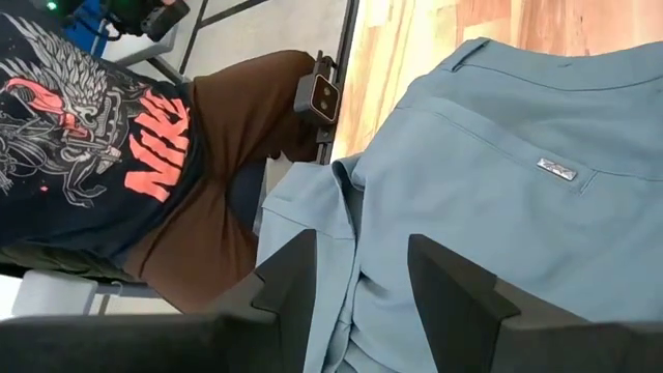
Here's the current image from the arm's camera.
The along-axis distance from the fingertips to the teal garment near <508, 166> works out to 9.4 cm.
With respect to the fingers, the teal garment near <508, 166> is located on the right.
